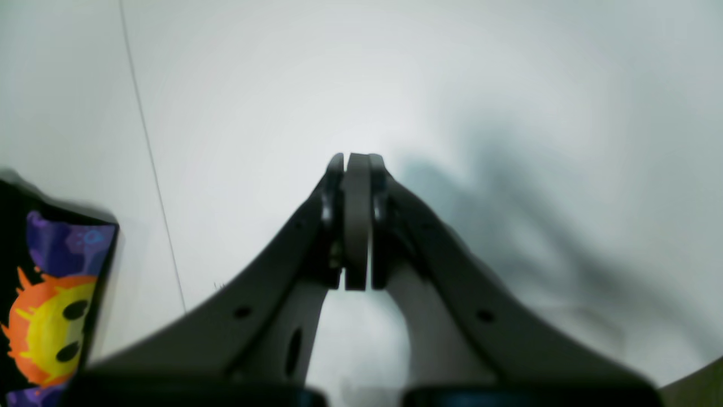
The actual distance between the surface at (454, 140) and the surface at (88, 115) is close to 310 mm.
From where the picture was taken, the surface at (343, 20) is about 211 mm away.
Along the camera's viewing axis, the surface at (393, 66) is 200 mm out.
